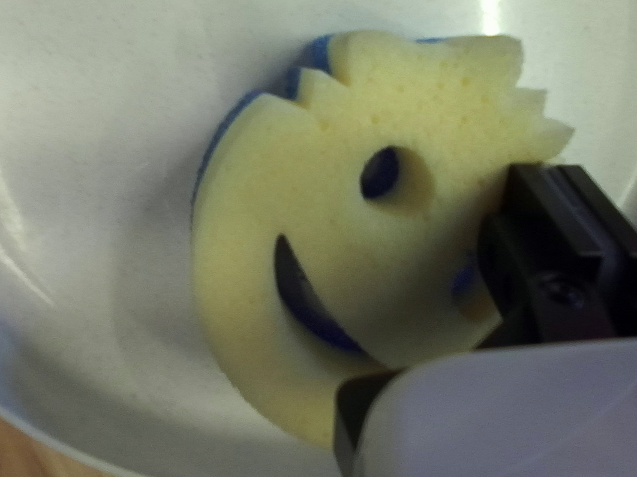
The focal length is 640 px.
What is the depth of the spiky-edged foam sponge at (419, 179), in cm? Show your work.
Physical span ≈ 9.4 cm
Endpoints: (204, 326), (545, 95)
Span in pixels = √((545 - 204)² + (326 - 95)²) = 412 px
Distance from the camera = focal length · physical span / span in pixels = 640 · 9.4 / 412 = 14.6 cm
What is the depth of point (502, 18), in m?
0.184
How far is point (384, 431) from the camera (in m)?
0.073
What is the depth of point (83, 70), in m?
0.161
